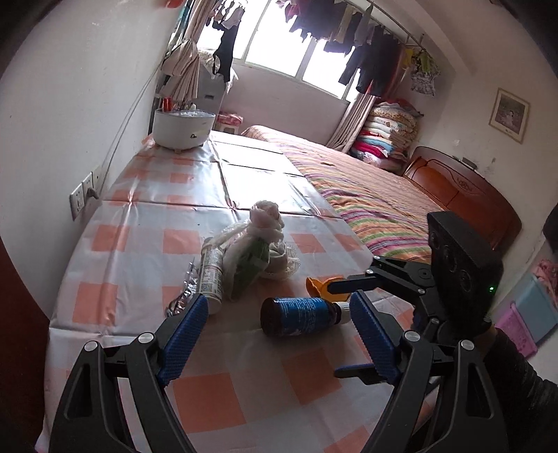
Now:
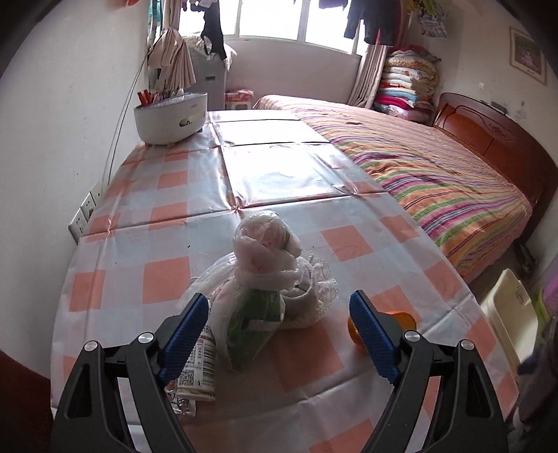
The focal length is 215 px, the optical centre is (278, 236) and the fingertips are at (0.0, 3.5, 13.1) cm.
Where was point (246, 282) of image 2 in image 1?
[254, 232]
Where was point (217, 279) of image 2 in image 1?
[231, 234]
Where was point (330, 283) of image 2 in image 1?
[295, 259]
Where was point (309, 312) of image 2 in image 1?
[281, 270]
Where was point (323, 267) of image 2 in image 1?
[291, 249]
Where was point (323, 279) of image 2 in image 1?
[291, 256]
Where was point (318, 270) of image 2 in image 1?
[288, 250]
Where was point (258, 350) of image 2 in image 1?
[251, 281]
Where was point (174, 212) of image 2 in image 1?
[185, 201]
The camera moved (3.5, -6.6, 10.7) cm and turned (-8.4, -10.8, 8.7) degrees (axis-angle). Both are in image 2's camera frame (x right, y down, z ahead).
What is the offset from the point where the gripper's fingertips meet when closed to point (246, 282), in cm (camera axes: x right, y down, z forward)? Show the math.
Match in image 1: (254, 232)
Lens distortion: small
Corrected for the turn = (254, 232) rotated by (8.4, 10.8, -8.7) degrees = (292, 201)
Shift in y = 201 - 282 = -81 px
Pixels from centre = 201 - 236 = -35 px
Depth = (focal length * move down - pixels from centre * move ahead) / shift = (215 * (-6.6) - (-35) * 10.7) / (-81) = (-1419 - (-374.5)) / (-81) = -1044.5 / (-81) = 12.9 cm
Right of the camera = (x - centre x) * depth / focal length = (246 - 278) * 12.9 / 215 = -1.9 cm
Down from the camera = (y - centre y) * depth / focal length = (282 - 236) * 12.9 / 215 = 2.8 cm
Offset = (right, down, depth) - fingertips = (-1.9, 2.8, 12.9) - (0.0, 3.5, 13.1) = (-1.9, -0.7, -0.2) cm
Would the fingertips close on that exact spot? maybe
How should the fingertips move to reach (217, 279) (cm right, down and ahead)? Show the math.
Match in image 1: (231, 234)
Lens distortion: small
Corrected for the turn = (231, 234) rotated by (8.4, 10.8, -8.7) degrees = (270, 207)
Shift in y = 207 - 279 = -72 px
Pixels from centre = 207 - 236 = -29 px
Depth = (focal length * move down - pixels from centre * move ahead) / shift = (215 * (-6.6) - (-29) * 10.7) / (-72) = (-1419 - (-310.3)) / (-72) = -1108.7 / (-72) = 15.4 cm
Right of the camera ~ -4.6 cm
Down from the camera ~ 3.3 cm
Offset = (right, down, depth) - fingertips = (-4.6, 3.3, 15.4) - (0.0, 3.5, 13.1) = (-4.6, -0.2, 2.3) cm
Would the fingertips close on that exact spot? no
